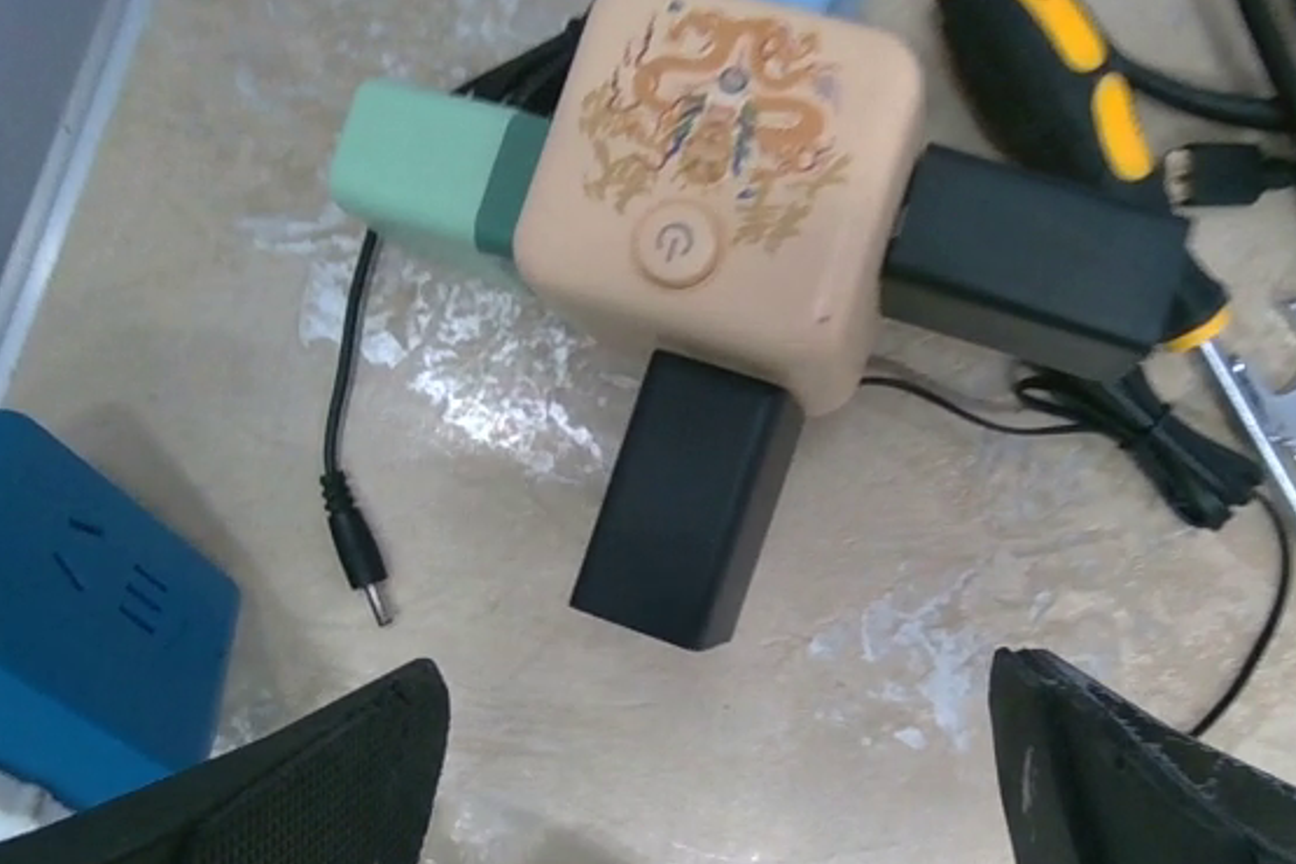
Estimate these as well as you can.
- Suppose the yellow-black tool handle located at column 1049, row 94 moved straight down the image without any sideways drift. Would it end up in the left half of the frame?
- no
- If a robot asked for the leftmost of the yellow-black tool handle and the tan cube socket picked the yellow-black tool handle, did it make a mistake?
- yes
